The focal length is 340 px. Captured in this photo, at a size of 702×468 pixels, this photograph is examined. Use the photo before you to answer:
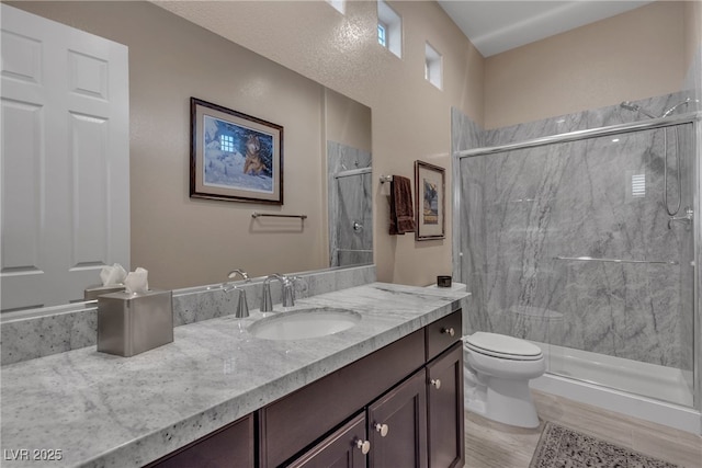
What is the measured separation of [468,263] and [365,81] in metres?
1.89

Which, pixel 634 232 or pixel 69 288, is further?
pixel 634 232

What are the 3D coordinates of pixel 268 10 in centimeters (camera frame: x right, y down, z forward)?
(-34, -93, 140)

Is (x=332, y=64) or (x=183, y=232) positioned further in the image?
(x=332, y=64)

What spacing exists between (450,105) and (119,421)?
9.81ft

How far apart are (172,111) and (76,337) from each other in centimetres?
71

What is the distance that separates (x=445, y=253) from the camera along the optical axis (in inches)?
109

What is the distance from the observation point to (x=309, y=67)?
62.6 inches

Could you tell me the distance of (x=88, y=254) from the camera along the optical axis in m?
0.90

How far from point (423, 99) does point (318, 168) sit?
133 cm

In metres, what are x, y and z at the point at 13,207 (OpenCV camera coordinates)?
(-0.79, -0.06, 0.78)

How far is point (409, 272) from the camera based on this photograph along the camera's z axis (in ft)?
7.55

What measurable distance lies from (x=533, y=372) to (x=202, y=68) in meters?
2.26

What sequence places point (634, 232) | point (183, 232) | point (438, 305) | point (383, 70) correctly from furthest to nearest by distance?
1. point (634, 232)
2. point (383, 70)
3. point (438, 305)
4. point (183, 232)

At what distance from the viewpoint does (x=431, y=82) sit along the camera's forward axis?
2715 millimetres

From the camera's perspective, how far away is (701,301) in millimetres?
1971

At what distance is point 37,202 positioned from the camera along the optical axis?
816 millimetres

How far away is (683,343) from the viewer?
93.7 inches

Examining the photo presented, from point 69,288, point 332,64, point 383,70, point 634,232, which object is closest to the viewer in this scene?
point 69,288

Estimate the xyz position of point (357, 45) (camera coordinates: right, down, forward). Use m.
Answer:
(0.03, -1.05, 1.86)

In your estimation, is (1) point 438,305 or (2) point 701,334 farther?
(2) point 701,334

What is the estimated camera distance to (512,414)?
2041mm

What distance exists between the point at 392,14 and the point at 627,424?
297cm
